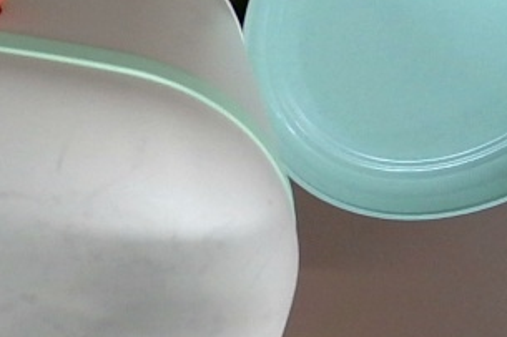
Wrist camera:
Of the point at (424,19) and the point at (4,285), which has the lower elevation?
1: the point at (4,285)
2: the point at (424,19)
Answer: 2: the point at (424,19)
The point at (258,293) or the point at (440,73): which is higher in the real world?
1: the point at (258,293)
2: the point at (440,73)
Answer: 1: the point at (258,293)
